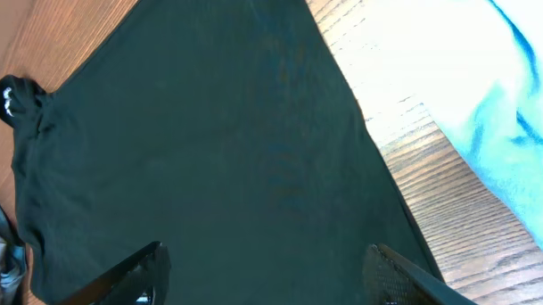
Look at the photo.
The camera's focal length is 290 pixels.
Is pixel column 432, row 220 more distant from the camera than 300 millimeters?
no
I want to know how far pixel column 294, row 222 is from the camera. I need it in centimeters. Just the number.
28.0
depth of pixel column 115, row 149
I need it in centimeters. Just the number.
38.7
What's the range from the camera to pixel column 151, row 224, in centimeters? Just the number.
37.4
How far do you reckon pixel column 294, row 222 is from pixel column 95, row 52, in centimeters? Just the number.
34.1
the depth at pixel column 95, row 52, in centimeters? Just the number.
37.9
